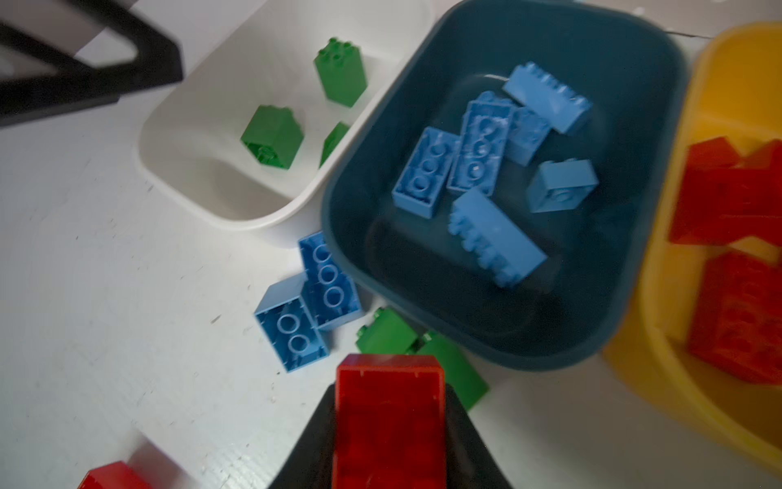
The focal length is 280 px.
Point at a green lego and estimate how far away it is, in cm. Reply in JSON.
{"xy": [338, 62], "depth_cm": 24.0}
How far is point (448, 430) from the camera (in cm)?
7.4
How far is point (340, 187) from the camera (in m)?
0.171
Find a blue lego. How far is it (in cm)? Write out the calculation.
Position in the image: (509, 253)
Edge pixels: (453, 201), (527, 275)
Apparent size = √((527 − 453)² + (275 − 201)²) = 105 px
Physical size ≈ 6.3 cm
Depth = focal length × physical size / apparent size = 280 × 6.3 / 105 = 16.8 cm
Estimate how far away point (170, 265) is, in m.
0.237
